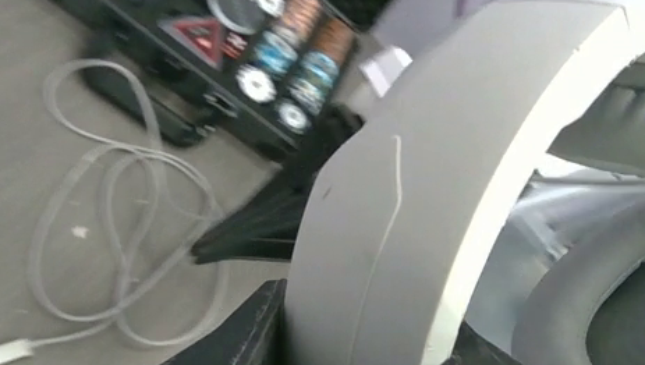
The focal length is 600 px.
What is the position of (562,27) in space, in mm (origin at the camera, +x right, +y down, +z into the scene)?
(40, -26, 99)

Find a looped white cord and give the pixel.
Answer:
(114,238)

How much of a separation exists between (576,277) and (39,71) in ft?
1.763

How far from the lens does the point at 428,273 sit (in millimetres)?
92

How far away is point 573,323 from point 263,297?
0.370 ft

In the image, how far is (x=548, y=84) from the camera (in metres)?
0.092

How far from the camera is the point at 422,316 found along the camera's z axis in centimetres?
9.2

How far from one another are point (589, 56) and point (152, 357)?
51.4 centimetres

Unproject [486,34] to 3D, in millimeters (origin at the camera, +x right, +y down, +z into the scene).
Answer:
(29, -26, 106)

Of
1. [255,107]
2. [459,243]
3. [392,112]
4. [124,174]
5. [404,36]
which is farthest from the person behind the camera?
[404,36]

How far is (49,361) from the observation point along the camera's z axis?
48.9 cm

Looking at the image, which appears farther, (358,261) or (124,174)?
(124,174)

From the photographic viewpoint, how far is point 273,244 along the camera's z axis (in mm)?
400

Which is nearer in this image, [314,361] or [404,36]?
[314,361]

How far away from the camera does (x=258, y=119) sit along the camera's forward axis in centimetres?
64.0

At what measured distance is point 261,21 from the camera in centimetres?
68.3

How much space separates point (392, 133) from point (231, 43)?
1.885 ft

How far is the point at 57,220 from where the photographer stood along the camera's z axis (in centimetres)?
53.5
